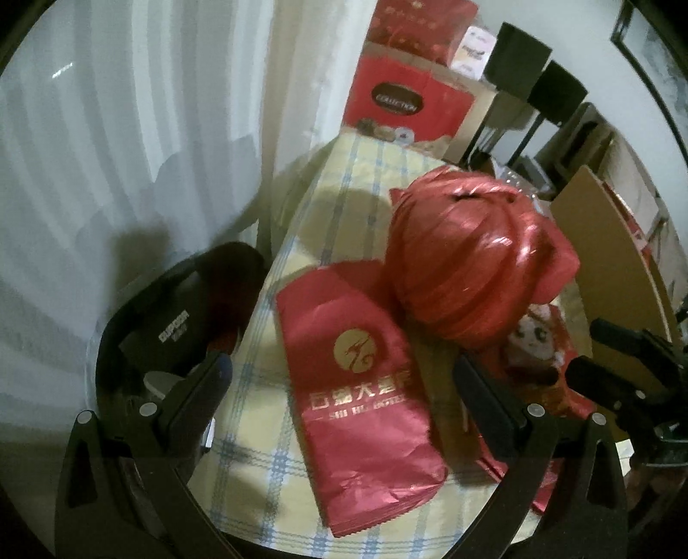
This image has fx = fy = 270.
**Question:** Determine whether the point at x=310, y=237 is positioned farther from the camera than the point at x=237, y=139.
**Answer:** No.

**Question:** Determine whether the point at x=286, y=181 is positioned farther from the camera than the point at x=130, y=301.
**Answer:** Yes.

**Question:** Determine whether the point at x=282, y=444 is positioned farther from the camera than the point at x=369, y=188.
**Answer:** No.

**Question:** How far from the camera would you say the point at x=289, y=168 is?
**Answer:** 37 cm.

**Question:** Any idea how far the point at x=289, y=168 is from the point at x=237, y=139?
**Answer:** 11 cm.

